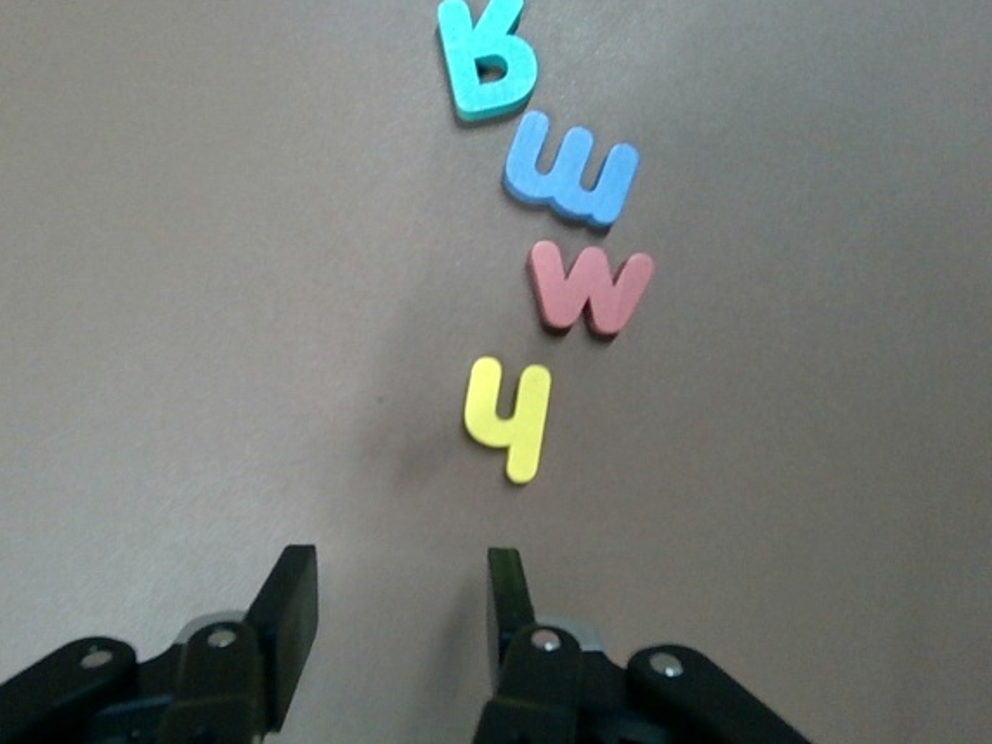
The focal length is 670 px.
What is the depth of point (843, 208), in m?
0.201
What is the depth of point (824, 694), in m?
0.200
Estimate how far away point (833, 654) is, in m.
0.200
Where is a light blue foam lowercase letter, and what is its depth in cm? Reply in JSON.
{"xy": [484, 47], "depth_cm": 19.5}
